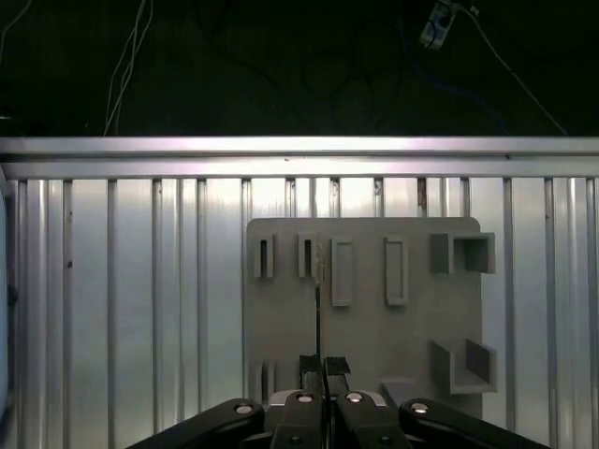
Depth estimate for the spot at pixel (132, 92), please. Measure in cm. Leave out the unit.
117.0
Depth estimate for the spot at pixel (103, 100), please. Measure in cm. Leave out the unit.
116.7
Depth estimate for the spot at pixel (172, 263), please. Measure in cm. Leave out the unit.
33.0
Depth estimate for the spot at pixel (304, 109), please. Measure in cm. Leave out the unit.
117.9
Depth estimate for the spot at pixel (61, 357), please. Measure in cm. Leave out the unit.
32.6
